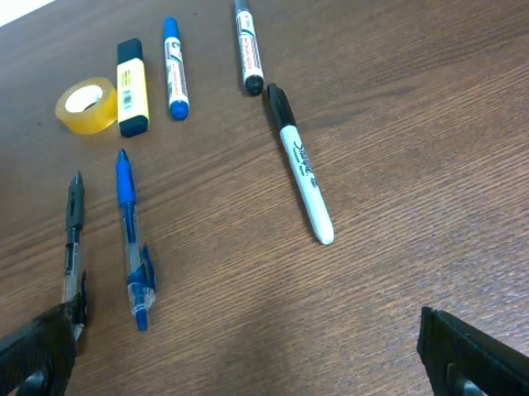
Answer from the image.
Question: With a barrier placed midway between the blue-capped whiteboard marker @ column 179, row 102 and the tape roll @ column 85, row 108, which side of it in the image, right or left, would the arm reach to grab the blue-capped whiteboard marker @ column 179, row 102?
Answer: right

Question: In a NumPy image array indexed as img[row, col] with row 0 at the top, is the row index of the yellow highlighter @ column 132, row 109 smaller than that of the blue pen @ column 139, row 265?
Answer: yes

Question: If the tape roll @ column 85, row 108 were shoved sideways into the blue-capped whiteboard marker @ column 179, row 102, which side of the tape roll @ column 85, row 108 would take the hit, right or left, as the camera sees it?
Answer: right

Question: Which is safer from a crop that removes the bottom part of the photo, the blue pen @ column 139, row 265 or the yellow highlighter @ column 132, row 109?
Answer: the yellow highlighter

